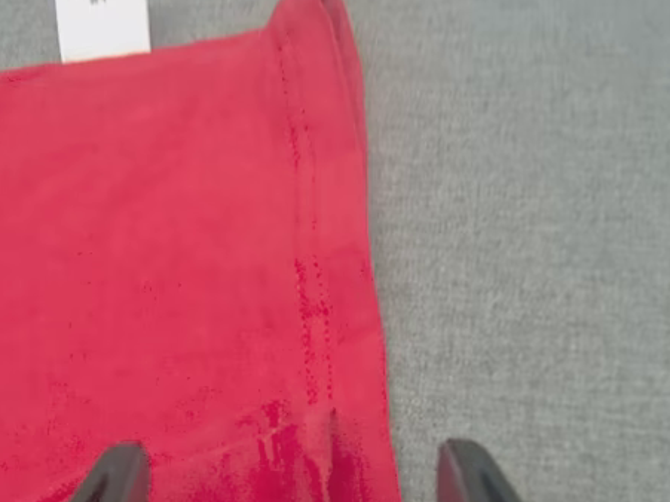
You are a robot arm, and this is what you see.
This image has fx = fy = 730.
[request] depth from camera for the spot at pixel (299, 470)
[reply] Approx. 14.3 cm.
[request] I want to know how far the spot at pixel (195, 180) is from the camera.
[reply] Approx. 19.3 cm.
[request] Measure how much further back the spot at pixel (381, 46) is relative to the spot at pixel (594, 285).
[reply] Approx. 5.4 cm.
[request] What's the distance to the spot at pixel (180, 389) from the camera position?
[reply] Approx. 16.0 cm.
